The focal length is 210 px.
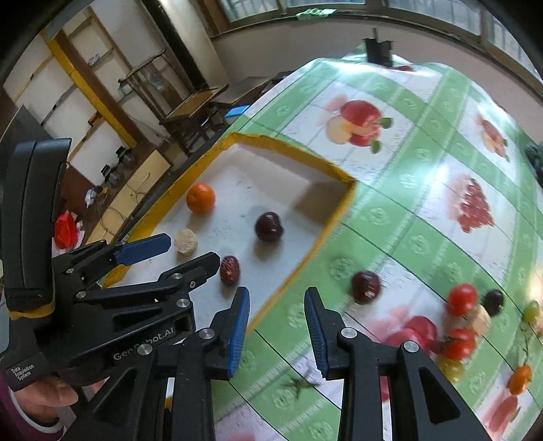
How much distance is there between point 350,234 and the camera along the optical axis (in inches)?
7.87

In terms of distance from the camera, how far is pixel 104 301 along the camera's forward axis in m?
0.08

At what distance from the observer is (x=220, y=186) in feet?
0.86

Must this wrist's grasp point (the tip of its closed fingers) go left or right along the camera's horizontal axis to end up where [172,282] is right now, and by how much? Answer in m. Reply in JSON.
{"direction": "left", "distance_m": 0.059}

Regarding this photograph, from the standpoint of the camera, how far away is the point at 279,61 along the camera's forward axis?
1102 millimetres

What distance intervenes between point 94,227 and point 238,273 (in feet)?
5.65

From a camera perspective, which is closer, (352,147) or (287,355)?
(287,355)

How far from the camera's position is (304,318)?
179 mm

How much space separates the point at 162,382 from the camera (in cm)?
6.0

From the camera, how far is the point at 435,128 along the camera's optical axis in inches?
8.01

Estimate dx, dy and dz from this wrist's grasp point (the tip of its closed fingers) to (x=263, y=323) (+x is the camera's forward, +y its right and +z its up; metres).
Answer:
(0.057, -0.010, -0.041)

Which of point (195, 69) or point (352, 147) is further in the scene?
point (195, 69)

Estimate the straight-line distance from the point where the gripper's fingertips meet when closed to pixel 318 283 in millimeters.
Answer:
72

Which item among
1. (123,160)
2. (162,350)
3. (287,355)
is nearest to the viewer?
(162,350)

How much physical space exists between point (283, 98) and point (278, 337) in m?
0.33

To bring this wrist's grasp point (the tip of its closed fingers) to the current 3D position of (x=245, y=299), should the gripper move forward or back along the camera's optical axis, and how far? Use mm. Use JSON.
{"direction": "back", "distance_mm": 20}

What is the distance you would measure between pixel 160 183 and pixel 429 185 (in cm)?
179.9

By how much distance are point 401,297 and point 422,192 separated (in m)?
0.12

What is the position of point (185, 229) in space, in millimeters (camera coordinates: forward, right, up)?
(236, -105, 14)

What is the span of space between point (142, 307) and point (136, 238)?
0.19m

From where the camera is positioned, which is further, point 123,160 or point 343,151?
point 123,160

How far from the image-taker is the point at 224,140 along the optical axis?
0.25 metres

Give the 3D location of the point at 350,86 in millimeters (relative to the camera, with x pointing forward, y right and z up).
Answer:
(239, 118, 236)

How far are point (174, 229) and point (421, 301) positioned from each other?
0.30 meters

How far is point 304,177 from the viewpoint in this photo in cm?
23.0

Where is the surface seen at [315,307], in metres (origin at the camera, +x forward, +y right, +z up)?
(0.099, 0.021, -0.033)

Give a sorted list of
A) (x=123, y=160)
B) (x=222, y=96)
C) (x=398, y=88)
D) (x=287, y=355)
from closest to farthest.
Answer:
1. (x=287, y=355)
2. (x=398, y=88)
3. (x=222, y=96)
4. (x=123, y=160)
